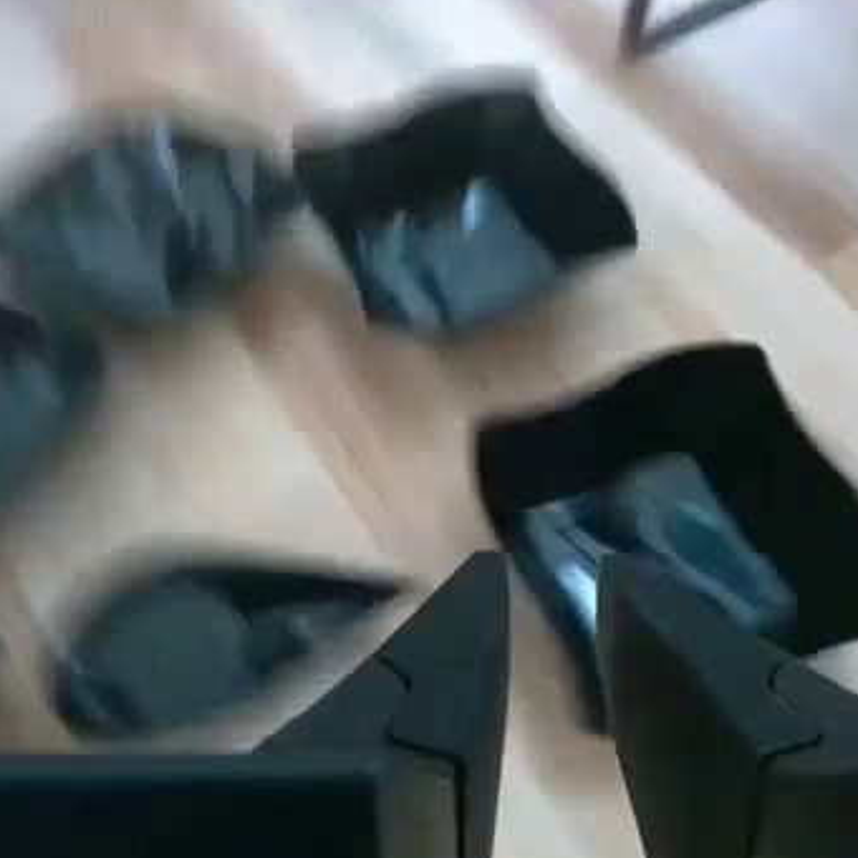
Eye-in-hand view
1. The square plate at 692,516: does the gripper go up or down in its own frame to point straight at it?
down
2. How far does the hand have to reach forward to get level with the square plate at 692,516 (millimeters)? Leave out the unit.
94
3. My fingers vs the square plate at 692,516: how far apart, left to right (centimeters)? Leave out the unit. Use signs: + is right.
4
